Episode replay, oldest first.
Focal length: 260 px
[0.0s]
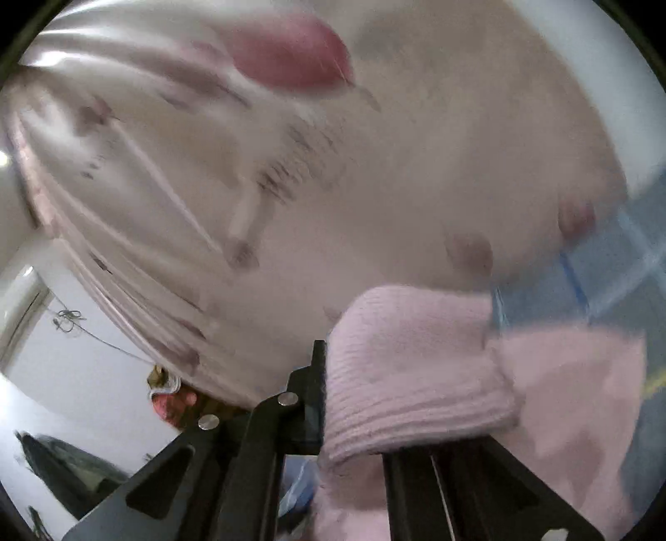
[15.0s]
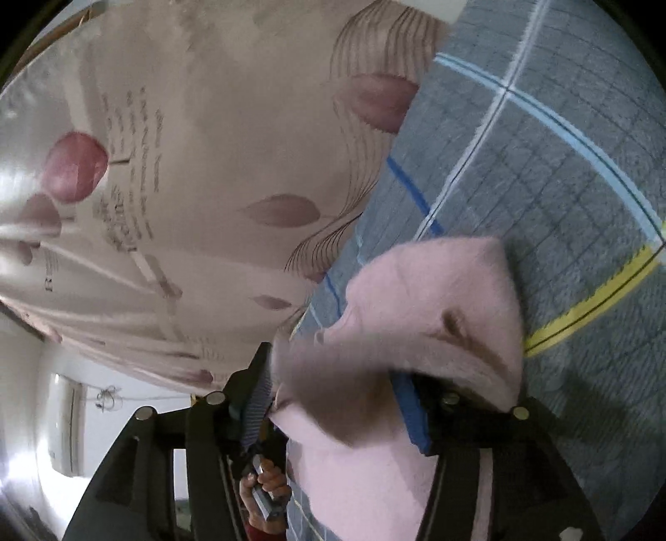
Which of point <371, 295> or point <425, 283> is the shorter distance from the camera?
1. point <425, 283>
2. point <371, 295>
1
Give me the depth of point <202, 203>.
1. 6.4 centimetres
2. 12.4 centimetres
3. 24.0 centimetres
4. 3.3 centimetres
3
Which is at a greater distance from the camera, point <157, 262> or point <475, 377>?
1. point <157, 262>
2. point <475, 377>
1
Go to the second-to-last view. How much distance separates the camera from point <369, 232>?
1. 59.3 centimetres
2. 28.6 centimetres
2
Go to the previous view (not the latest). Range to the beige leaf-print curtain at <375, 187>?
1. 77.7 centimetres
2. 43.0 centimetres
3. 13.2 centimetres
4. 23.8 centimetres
4
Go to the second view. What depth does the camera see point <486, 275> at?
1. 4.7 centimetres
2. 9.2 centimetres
2
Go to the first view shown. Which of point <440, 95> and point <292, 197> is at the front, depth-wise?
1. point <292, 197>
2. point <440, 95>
2
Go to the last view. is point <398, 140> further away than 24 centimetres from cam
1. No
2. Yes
1
